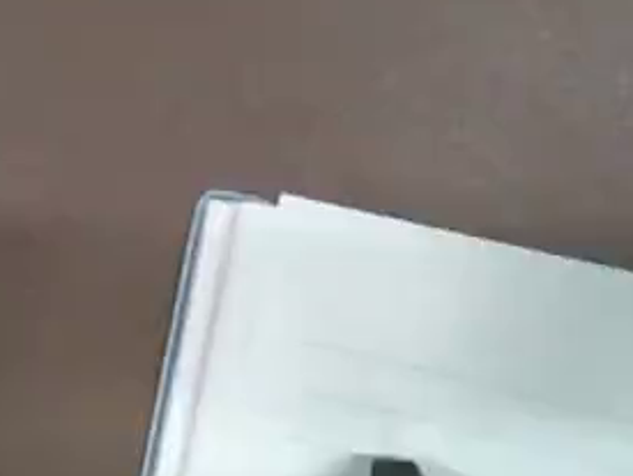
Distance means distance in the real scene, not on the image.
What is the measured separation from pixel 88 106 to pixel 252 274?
0.128 ft

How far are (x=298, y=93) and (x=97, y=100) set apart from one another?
0.03m

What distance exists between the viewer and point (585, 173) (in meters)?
0.16

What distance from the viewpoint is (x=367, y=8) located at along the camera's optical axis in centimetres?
15.1

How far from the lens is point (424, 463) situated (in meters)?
0.15

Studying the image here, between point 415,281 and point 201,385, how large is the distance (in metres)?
0.04

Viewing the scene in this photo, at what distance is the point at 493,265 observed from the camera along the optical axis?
14.8 centimetres

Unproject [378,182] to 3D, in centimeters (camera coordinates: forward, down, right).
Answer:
(15.3, -0.9, 1.0)

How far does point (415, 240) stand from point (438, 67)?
0.03m

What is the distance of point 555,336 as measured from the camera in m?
0.15

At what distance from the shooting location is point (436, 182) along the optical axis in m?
0.15

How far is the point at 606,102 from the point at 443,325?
0.05 m

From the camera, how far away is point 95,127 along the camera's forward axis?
14.5 centimetres

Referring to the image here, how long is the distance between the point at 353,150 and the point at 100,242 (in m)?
0.04

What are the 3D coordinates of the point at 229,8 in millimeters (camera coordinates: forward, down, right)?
(148, -39, -15)

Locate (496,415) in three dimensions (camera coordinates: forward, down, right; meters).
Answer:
(0.149, 0.028, 0.027)

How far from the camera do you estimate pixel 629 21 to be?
15.8cm

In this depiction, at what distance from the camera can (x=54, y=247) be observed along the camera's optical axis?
0.476 feet
